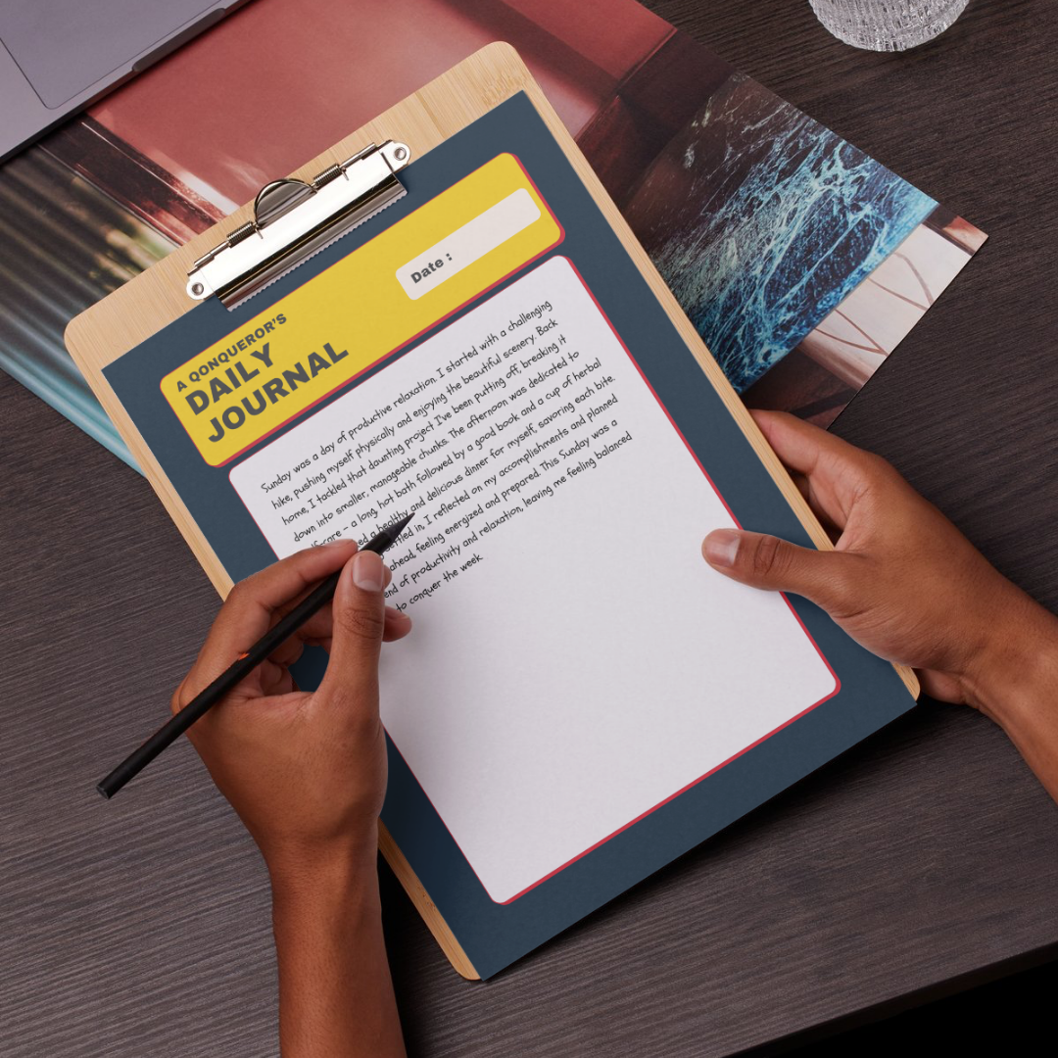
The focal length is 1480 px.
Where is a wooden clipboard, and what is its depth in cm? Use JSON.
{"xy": [421, 132], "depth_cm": 61.1}
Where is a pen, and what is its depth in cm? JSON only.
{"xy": [237, 671], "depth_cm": 58.3}
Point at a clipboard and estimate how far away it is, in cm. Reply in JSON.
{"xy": [281, 253], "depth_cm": 60.7}
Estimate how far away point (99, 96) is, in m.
0.700
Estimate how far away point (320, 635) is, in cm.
61.8
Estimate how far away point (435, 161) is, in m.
0.610
